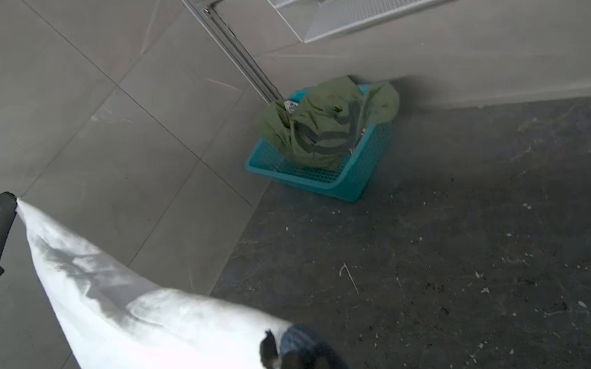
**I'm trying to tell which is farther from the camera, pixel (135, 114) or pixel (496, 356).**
Pixel (135, 114).

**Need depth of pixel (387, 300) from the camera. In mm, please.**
Around 594 mm.

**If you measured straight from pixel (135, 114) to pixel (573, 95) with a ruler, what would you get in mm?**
Around 882 mm.

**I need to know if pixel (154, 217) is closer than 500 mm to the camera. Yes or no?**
No.

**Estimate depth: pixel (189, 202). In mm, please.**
Around 927 mm.

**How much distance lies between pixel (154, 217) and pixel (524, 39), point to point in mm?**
Around 843 mm.

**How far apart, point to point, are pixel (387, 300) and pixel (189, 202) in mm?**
Around 559 mm.

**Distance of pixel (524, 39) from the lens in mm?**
Around 577 mm.

